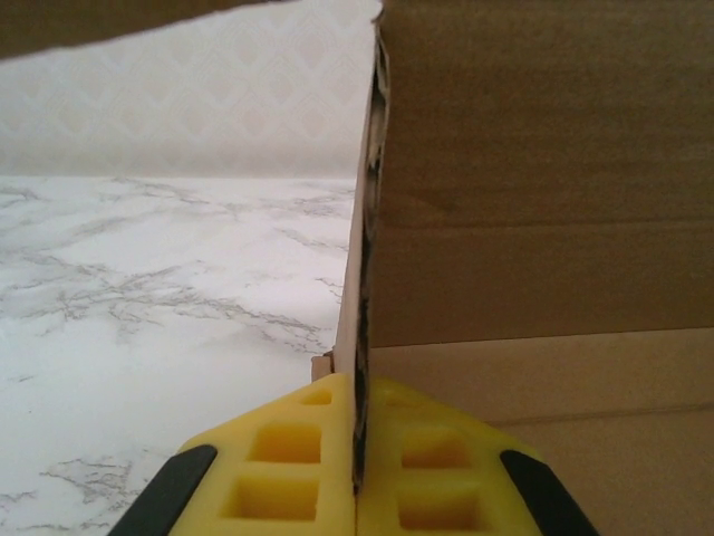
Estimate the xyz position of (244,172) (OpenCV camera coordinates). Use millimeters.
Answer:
(-126, -106, 496)

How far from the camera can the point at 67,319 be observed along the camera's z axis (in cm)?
27.3

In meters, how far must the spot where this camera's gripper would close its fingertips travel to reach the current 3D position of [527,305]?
0.08

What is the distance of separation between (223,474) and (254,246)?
30.4cm

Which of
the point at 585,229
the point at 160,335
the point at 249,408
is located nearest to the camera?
the point at 585,229

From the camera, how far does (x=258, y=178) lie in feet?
1.53

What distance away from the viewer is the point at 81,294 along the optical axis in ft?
0.97

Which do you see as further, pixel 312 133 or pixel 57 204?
pixel 312 133

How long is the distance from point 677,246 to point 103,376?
26.3 cm

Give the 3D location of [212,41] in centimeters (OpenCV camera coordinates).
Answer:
(-13.8, -21.7, 41.9)

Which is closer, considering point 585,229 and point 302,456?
point 302,456

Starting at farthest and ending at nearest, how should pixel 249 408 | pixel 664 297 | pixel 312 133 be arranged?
pixel 312 133
pixel 249 408
pixel 664 297

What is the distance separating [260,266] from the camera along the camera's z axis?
328 mm

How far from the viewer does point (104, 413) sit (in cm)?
21.6

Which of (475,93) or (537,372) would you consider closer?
(475,93)

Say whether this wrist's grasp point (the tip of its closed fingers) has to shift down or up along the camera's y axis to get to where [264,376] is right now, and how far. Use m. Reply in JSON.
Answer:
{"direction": "down", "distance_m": 0.031}

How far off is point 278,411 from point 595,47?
8.2 cm

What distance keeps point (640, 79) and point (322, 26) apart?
0.40 m

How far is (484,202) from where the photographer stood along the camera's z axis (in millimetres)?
101

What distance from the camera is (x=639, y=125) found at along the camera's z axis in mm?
87

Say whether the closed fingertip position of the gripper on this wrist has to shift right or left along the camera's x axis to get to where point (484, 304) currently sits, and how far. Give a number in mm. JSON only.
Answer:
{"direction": "right", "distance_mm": 41}

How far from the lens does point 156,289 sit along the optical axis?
301mm

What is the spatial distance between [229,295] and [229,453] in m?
0.24

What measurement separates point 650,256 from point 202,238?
0.32 metres

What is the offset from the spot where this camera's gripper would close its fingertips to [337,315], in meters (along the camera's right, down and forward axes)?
(-0.013, 0.002, 0.188)

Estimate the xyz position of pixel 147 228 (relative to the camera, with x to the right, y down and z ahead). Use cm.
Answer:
(-17.8, -3.2, 37.2)

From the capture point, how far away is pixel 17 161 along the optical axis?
0.48 meters
